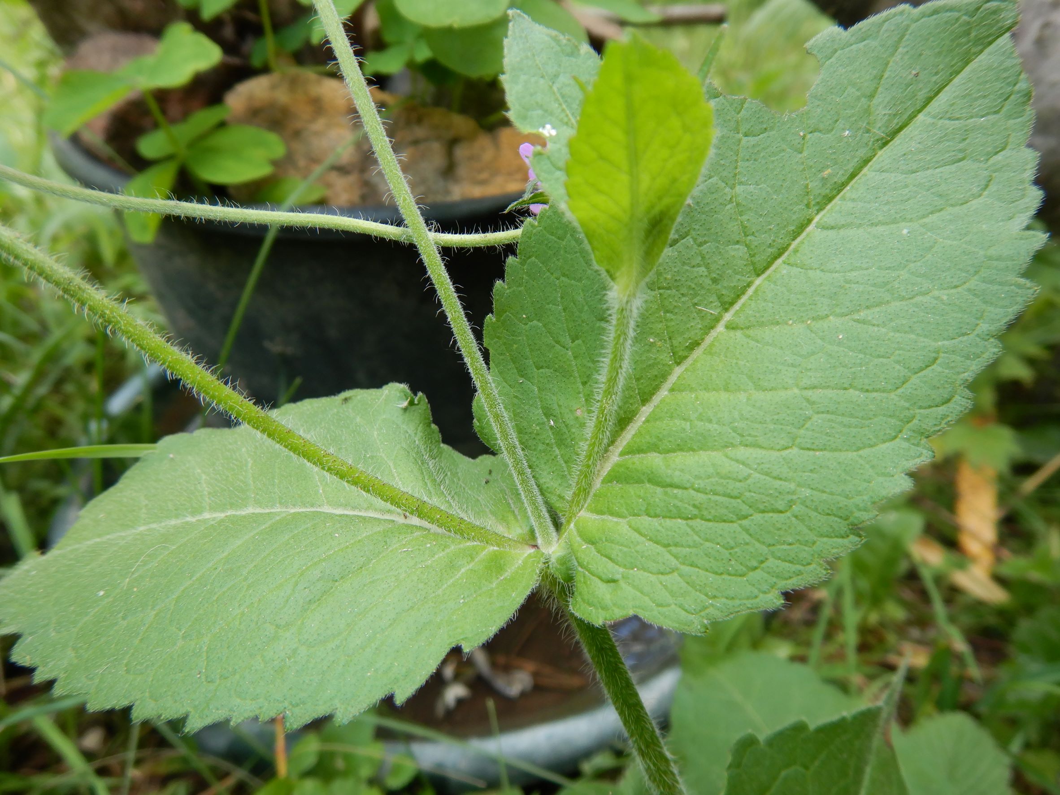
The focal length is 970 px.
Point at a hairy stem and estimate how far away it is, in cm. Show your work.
Location: (603, 409)
Opposite edges: (565, 530), (633, 295)
Size in the image = sqrt((633 - 565)**2 + (530 - 295)**2) = 245 px
Real size ~ 4.1 cm
Distance from the camera = focal length * real size / size in the image = 970 * 4.1 / 245 = 16.2 cm
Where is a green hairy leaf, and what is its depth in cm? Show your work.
Location: (635, 157)
Opposite edges: (620, 293), (652, 47)
Size in the image = sqrt((652 - 620)**2 + (293 - 47)**2) = 248 px
Real size ~ 3.4 cm
Distance from the camera = focal length * real size / size in the image = 970 * 3.4 / 248 = 13.3 cm
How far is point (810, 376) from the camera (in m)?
0.161
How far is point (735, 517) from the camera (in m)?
0.162
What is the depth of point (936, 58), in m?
0.156
